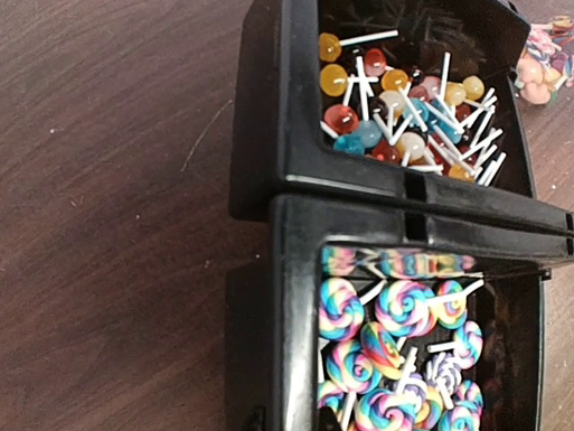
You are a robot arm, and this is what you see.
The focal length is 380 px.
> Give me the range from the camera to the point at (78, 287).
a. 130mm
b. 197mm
b.
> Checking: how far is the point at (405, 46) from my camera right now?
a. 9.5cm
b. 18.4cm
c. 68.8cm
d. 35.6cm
b.
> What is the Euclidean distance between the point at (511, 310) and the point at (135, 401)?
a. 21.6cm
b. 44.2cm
a.
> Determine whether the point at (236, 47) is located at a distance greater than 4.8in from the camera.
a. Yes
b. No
a.
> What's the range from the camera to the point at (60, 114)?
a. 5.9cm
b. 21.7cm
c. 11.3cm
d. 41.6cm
b.
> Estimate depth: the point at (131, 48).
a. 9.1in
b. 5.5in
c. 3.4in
a.
